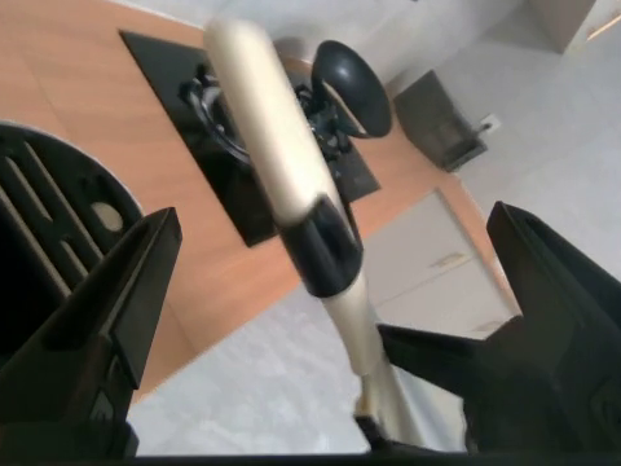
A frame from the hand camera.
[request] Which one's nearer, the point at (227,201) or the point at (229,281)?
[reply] The point at (229,281) sits closer.
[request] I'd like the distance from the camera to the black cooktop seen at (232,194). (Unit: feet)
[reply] About 2.3 ft.
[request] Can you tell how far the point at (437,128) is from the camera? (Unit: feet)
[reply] The point at (437,128) sits about 5.9 ft away.
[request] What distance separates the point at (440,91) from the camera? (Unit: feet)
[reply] Around 5.8 ft.
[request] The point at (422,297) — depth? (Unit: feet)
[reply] That's 6.2 ft.
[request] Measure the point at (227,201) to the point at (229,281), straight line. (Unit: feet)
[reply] About 0.5 ft, straight-line.
